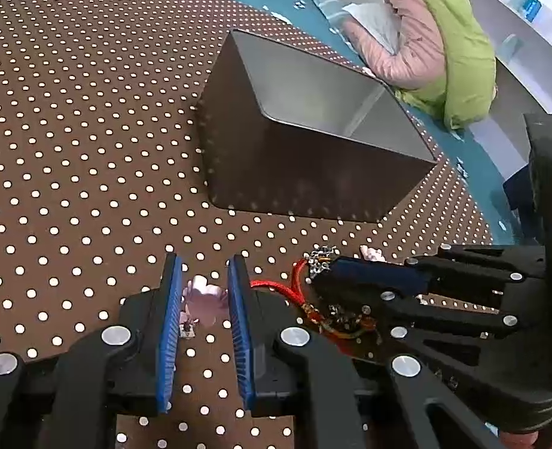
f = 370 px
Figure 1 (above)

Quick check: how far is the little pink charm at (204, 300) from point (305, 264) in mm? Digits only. 109
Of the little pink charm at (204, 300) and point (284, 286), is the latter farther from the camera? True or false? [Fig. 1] true
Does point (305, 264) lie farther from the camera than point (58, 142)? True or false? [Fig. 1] true
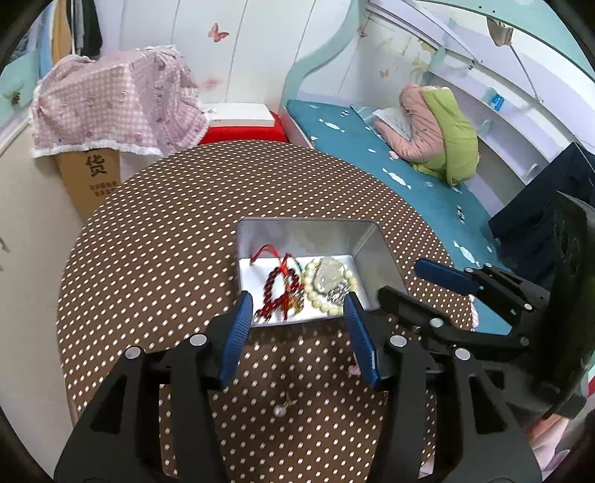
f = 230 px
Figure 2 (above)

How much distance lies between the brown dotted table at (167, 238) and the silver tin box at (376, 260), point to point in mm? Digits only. 237
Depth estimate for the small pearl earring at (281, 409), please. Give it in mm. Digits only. 158
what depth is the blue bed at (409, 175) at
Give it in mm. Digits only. 1114
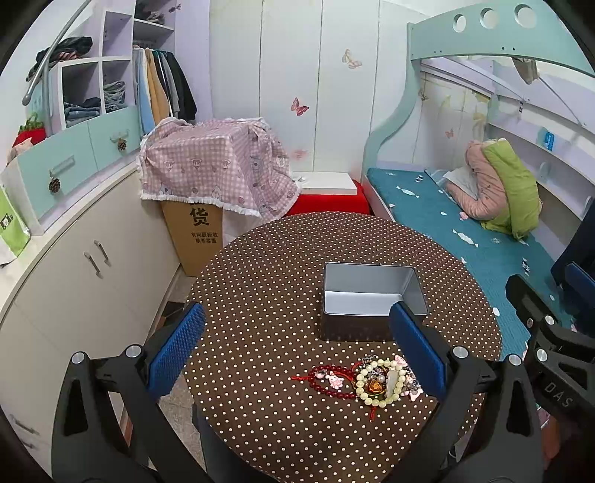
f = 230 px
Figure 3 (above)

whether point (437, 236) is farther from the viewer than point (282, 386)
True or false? true
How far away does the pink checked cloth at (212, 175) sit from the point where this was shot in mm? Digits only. 939
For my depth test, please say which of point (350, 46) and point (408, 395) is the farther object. point (350, 46)
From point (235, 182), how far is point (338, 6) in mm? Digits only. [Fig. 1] 1761
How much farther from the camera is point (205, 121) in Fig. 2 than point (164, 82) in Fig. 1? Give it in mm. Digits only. 795
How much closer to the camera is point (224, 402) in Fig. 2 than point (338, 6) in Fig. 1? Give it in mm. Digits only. 1426
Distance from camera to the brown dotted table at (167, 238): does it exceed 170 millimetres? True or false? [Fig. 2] true
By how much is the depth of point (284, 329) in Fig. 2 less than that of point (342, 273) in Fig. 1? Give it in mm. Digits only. 40
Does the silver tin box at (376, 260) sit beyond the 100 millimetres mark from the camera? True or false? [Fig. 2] true
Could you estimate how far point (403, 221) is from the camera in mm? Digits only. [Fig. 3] 1085
